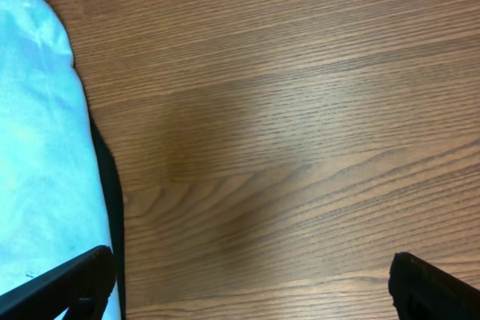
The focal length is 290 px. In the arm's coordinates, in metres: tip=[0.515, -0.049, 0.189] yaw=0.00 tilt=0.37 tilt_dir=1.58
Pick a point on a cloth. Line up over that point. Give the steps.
Cloth: pixel (38, 222)
Going straight down, the gripper lands at: (254, 177)
Error right in the picture ≈ -0.208 m
Error up in the picture ≈ -0.043 m
Picture right, in the arm's axes = (cos(yaw), sin(yaw)) = (cos(0.00), sin(0.00)) = (1.000, 0.000)
Picture up, in the arm's axes = (-sin(yaw), cos(yaw)) = (0.000, 1.000)
Move = error right * picture right + error up * picture up = -0.208 * (1.000, 0.000) + (-0.043) * (0.000, 1.000) = (-0.208, -0.043) m
New position = tip + move = (0.515, -0.049) + (-0.208, -0.043) = (0.307, -0.092) m
Length of the move = sqrt((-0.208)^2 + (-0.043)^2) = 0.212 m
Lined up before moving (within 0.02 m)? 0.212 >= 0.02, so no
